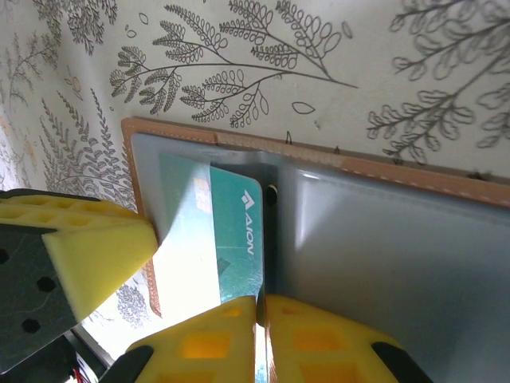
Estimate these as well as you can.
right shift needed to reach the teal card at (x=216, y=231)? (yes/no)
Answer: no
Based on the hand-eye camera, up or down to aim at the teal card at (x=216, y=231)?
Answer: up
